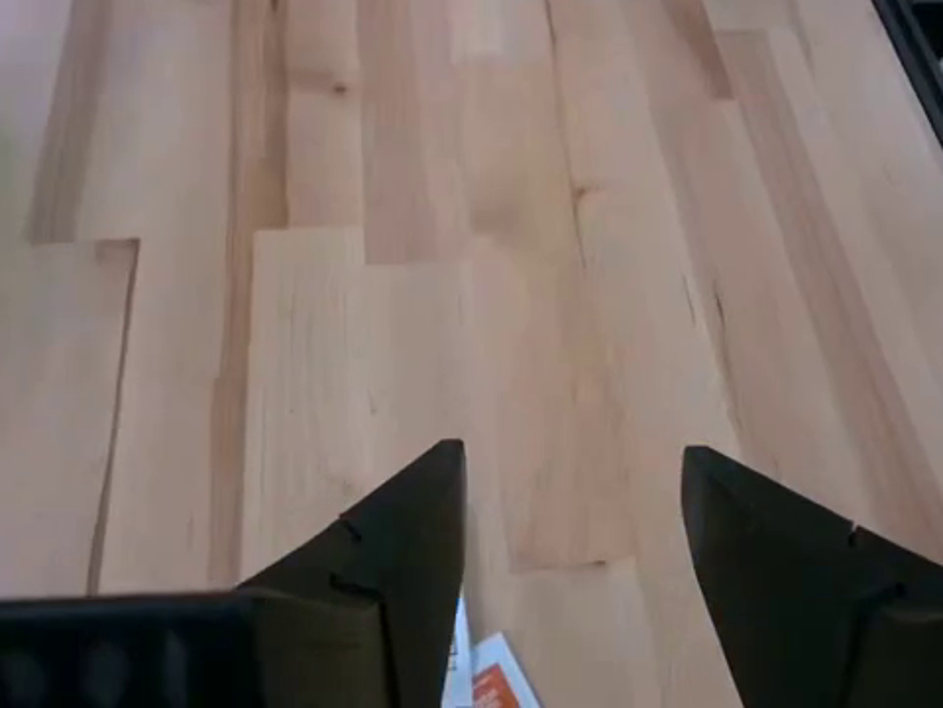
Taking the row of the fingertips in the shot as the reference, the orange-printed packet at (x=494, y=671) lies below it.
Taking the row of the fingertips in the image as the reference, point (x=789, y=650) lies below it.
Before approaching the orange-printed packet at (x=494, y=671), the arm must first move 0.020 meters to the left and 0.105 meters down.
